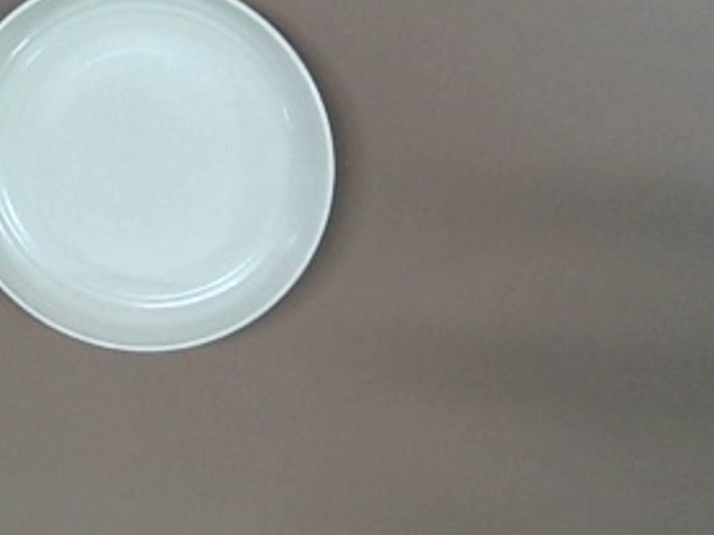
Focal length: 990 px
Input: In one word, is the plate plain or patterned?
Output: Plain
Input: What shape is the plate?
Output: The plate is round.
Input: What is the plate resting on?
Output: A brownish-grey surface
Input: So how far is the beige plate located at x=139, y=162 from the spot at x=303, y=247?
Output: 9.7 cm.
